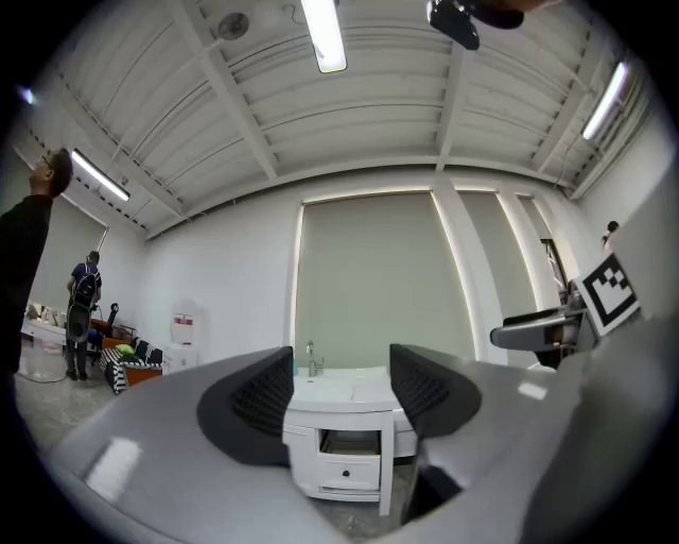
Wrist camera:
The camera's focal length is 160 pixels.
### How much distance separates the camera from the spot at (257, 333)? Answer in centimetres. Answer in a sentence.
From where the picture was taken, the spot at (257, 333) is about 117.5 centimetres away.

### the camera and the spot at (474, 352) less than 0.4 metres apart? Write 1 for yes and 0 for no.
0

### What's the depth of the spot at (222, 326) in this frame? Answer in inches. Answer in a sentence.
In camera coordinates, the spot at (222, 326) has a depth of 48.6 inches.

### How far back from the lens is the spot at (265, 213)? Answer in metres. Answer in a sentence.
The spot at (265, 213) is at a depth of 1.643 metres.

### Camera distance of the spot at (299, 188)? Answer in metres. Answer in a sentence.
The camera sees the spot at (299, 188) at a depth of 1.697 metres.

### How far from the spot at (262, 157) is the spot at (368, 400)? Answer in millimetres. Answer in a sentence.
In the real scene, the spot at (368, 400) and the spot at (262, 157) are separated by 2005 millimetres, point to point.

